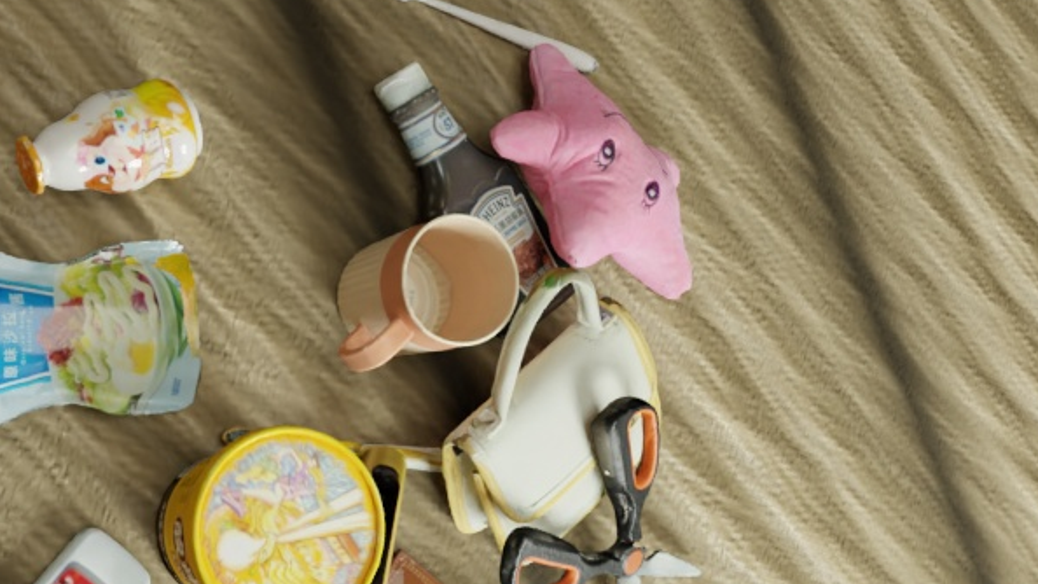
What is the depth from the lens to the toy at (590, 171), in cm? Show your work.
Opposite edges: (513, 113), (691, 287)
True span across the line of sight ≈ 17.4 cm
Apparent span = sqrt((691 - 513)^2 + (287 - 113)^2) = 249 px
Focal length ≈ 1600 px
Distance = focal length * true span / apparent span = 1600 * 17.4 / 249 = 111.8 cm
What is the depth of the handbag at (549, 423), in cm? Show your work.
Opposite edges: (611, 301), (472, 534)
True span across the line of sight ≈ 17.8 cm
Apparent span = sqrt((611 - 472)^2 + (534 - 301)^2) = 271 px
Distance = focal length * true span / apparent span = 1600 * 17.8 / 271 = 105.1 cm
